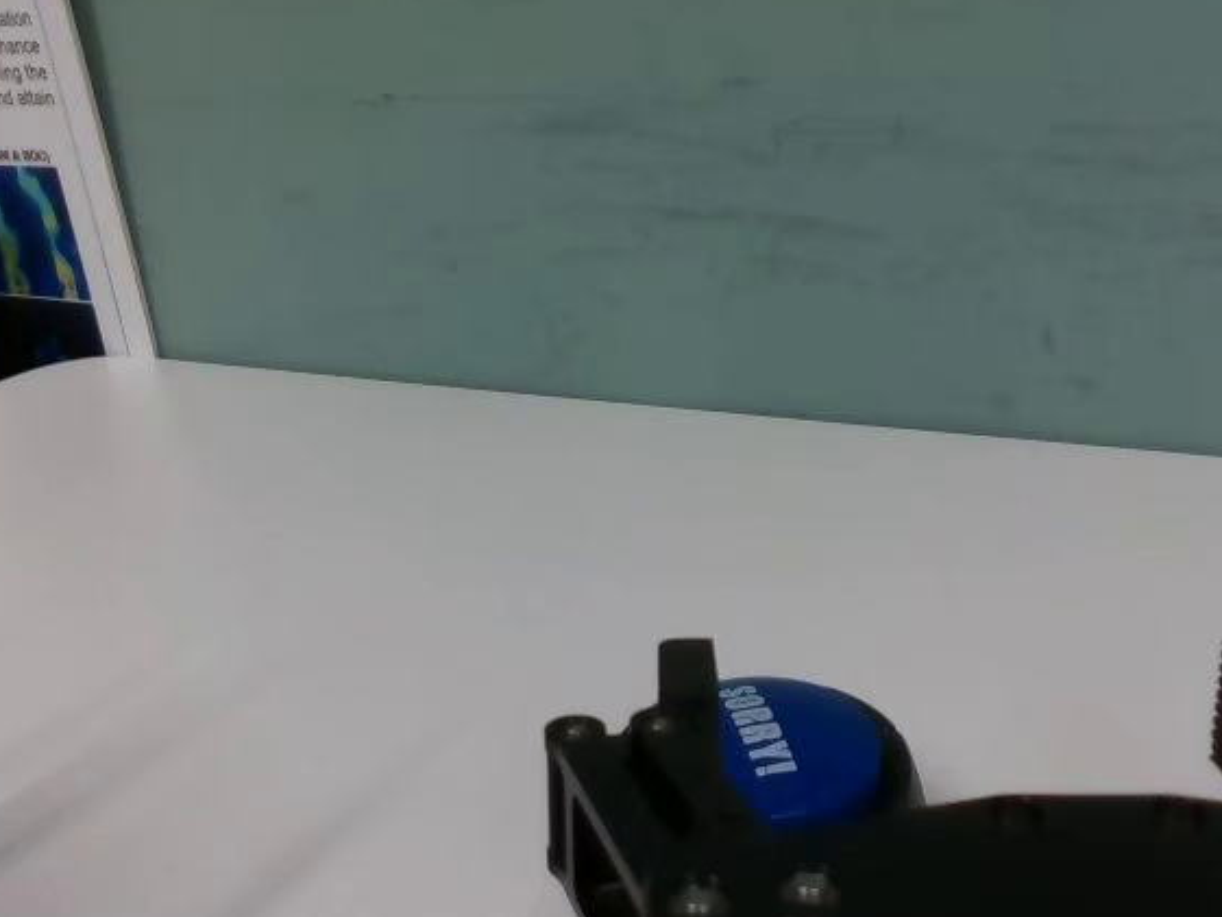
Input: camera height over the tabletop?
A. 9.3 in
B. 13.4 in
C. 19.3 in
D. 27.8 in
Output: A.
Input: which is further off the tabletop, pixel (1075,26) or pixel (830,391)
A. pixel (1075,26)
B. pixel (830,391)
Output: A.
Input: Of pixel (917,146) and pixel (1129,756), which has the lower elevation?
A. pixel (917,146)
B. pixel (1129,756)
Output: B.
